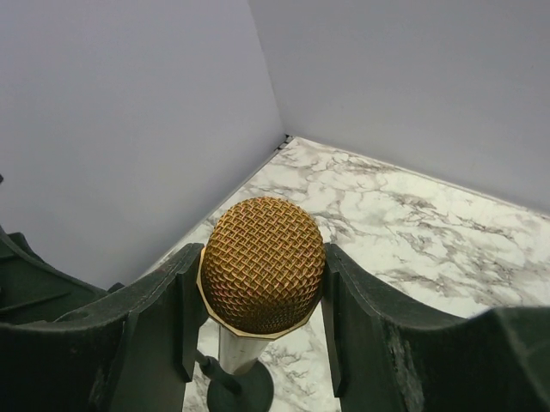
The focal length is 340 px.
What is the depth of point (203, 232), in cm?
80.5
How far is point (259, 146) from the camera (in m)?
0.950
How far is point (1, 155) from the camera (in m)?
0.524
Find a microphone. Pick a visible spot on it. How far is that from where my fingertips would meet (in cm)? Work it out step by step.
Where the fingertips would meet: at (263, 252), depth: about 14.9 cm
Microphone: at (262, 261), depth: about 10.8 cm
Forward = object depth - fingertip depth = 10.8 - 14.9 = -4.1 cm
Right of the fingertips: about 0.1 cm
Down from the fingertips: about -0.3 cm
Straight-line distance = sqrt(forward^2 + right^2 + down^2) = sqrt((-4.1)^2 + 0.1^2 + (-0.3)^2) = 4.1 cm
